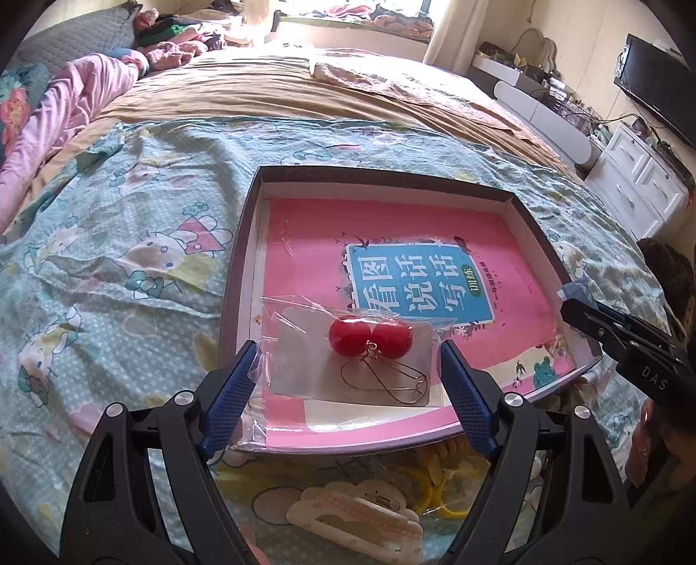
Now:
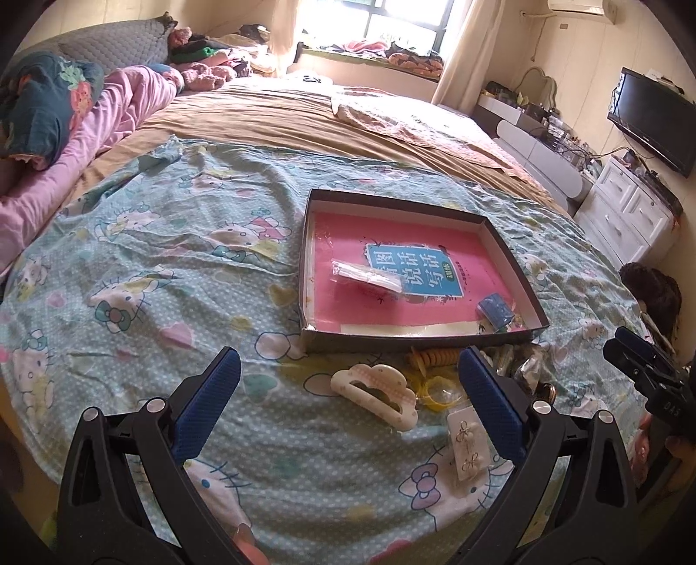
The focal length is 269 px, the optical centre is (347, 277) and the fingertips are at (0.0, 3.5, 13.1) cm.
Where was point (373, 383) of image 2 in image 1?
[355, 516]
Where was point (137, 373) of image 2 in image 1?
[64, 464]
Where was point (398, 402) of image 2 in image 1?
[395, 538]
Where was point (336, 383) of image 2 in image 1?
[295, 519]
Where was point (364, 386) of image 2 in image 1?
[341, 521]
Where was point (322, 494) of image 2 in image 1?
out of view
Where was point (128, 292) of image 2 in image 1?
[41, 353]
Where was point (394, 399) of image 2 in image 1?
[388, 534]
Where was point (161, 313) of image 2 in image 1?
[68, 389]
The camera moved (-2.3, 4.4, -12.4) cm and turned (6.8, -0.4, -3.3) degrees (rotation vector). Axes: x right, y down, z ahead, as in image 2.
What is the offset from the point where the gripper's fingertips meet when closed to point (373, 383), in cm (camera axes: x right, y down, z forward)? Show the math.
Same point in image 1: (355, 516)
Lens distortion: too large to triangulate
Depth ≈ 20.1 cm
Right of the camera ≈ 2.1 cm
Down from the camera ≈ 8.4 cm
Offset = (right, down, depth) - fingertips = (2.1, 8.4, 20.1) - (0.0, 3.5, 13.1) = (2.1, 4.9, 7.0) cm
Is that point where the fingertips would close? no
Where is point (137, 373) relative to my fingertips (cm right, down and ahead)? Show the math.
Same point in image 1: (64, 464)
Lens distortion: too large to triangulate
Depth ≈ 17.4 cm
Right of the camera ≈ -18.8 cm
Down from the camera ≈ 8.6 cm
Offset = (right, down, depth) - fingertips = (-18.8, 8.6, 17.4) - (0.0, 3.5, 13.1) = (-18.8, 5.1, 4.3) cm
Is that point where the fingertips would close? no
